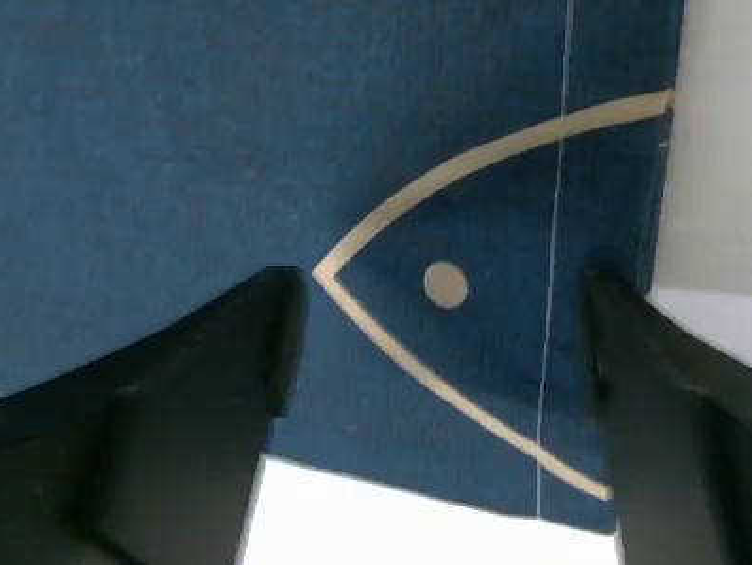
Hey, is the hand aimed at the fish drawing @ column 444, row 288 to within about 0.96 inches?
yep
